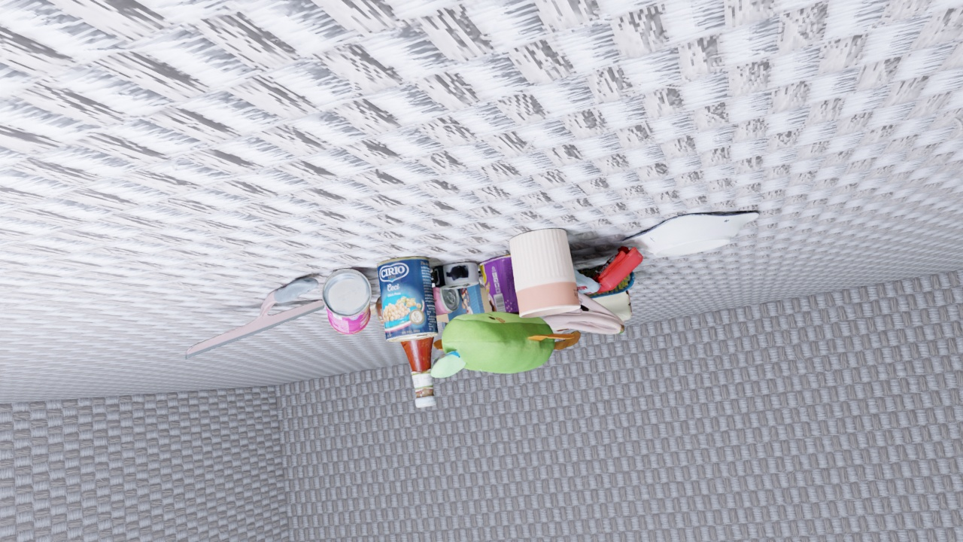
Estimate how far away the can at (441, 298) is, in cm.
120.5
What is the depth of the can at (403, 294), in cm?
97.1
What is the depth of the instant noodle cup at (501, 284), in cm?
108.0
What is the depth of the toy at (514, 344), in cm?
97.5
